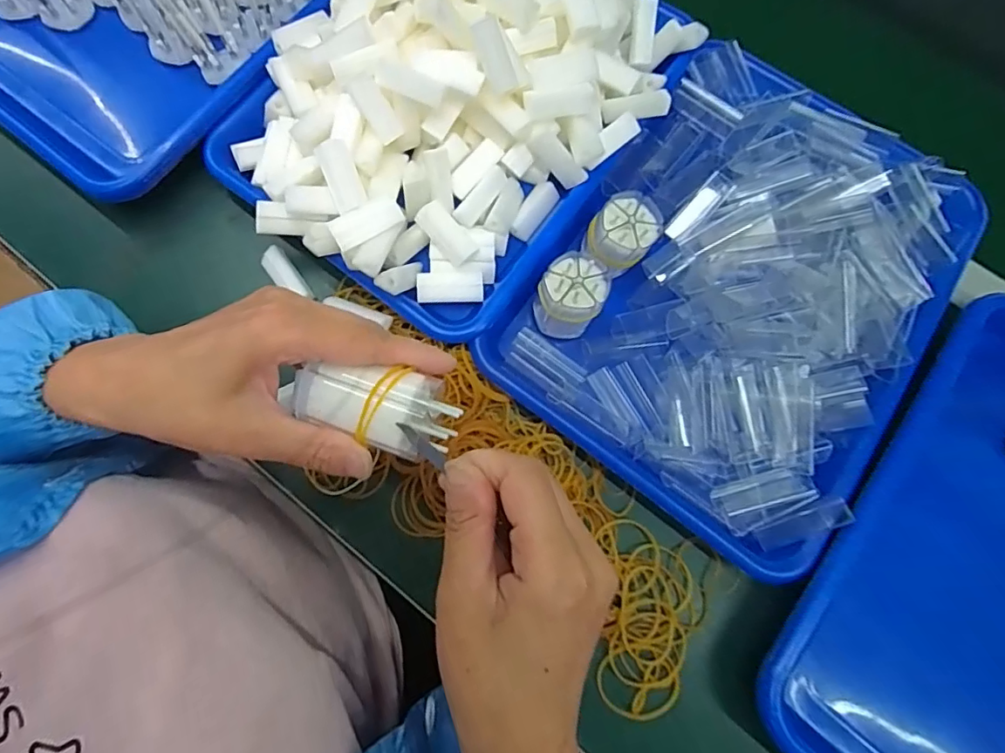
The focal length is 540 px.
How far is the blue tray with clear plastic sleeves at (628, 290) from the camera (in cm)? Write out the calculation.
Edge pixels: (967, 177), (698, 542)
Actual size ~ 30.3 cm
Size in the image = sqrt((967 - 698)**2 + (542 - 177)**2) = 453 px
Depth = focal length * actual size / size in the image = 540 * 30.3 / 453 = 36.1 cm
